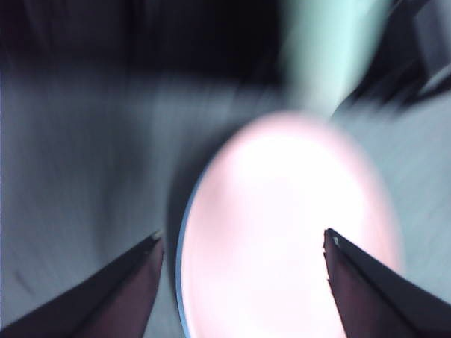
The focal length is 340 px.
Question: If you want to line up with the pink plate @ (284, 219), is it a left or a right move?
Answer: right

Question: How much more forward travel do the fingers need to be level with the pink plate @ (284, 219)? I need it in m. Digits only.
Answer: 0.132

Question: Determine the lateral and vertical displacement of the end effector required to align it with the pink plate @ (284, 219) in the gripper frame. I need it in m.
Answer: right by 0.031, down by 0.069

